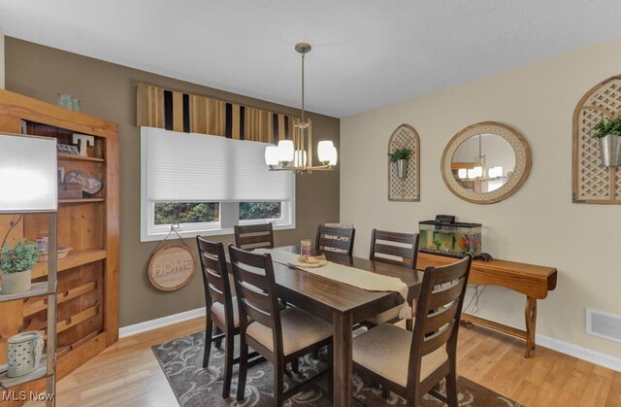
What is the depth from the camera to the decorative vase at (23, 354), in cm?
150.3
